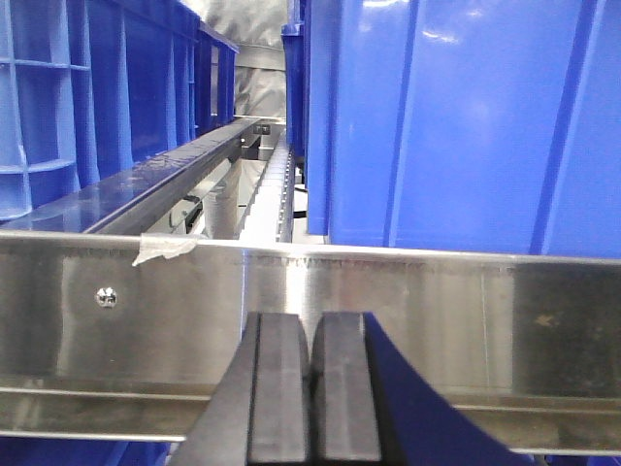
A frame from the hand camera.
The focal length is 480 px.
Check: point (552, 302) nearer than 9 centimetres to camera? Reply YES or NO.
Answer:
NO
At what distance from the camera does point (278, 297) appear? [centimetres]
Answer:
21 centimetres
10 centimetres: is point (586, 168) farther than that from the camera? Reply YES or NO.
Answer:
YES
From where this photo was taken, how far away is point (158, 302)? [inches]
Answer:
8 inches
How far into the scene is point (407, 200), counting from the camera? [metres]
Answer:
0.23 metres
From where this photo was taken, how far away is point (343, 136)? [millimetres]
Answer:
227 millimetres
